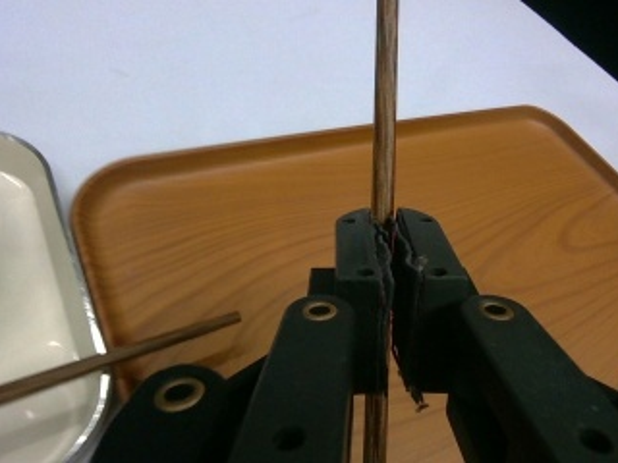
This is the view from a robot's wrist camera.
<question>Point x=228, y=257 or the tray at x=532, y=222, which one's closer?
(A) point x=228, y=257
(B) the tray at x=532, y=222</question>
<answer>A</answer>
<question>Tell me the distance between the camera and the small metal dish at x=12, y=290.
(A) 759 mm
(B) 358 mm
(C) 169 mm
(D) 80 mm</question>
<answer>C</answer>
<question>Less than 100 mm between the lens and point x=246, y=139?
(A) No
(B) Yes</question>
<answer>A</answer>
<question>I'd like the distance from the camera to point x=282, y=357.
(A) 313 mm
(B) 62 mm
(C) 182 mm
(D) 106 mm</question>
<answer>B</answer>
